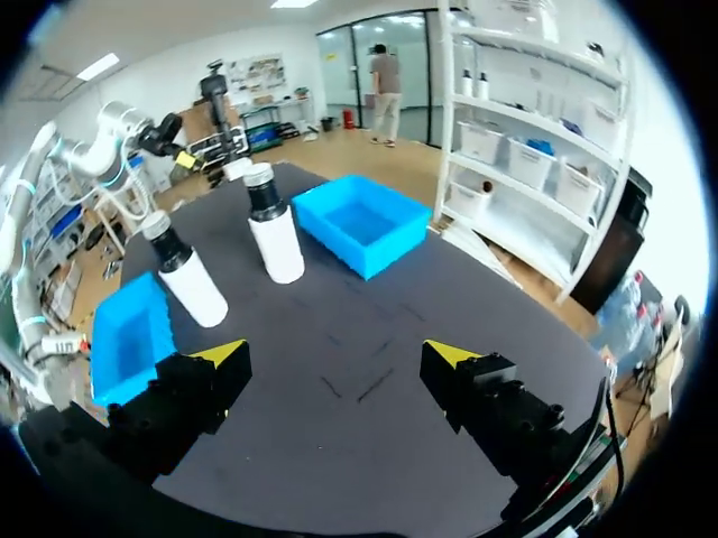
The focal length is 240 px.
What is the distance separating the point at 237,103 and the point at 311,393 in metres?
4.836

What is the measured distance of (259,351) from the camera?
30.7 centimetres

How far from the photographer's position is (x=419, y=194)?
6.960ft

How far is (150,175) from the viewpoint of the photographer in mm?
2804

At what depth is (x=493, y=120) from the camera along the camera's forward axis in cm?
122.4

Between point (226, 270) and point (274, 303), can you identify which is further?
point (226, 270)

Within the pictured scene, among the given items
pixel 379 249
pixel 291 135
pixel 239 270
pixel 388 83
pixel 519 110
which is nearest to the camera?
pixel 379 249

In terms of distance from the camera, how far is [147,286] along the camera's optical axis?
33.2cm

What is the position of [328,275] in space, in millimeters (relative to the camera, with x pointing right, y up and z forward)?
(-31, -22, 410)

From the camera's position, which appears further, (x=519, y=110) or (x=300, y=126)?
(x=300, y=126)

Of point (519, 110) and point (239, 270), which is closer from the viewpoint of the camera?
point (239, 270)

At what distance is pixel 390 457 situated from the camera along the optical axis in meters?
0.197

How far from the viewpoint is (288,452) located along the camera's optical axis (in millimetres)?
205

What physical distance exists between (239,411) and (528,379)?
398 millimetres

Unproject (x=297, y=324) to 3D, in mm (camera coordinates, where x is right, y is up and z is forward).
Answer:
(-72, -93, 341)

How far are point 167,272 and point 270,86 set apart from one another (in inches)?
194.27

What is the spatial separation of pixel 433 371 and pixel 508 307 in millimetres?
326

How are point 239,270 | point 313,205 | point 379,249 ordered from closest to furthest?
point 379,249
point 239,270
point 313,205

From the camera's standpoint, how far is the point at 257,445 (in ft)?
0.680

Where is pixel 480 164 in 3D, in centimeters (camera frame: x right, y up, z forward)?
(80.8, 59.0, 117.2)

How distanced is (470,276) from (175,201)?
11.582 feet

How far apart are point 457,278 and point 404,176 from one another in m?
2.304

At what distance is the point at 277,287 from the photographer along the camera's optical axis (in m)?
0.395
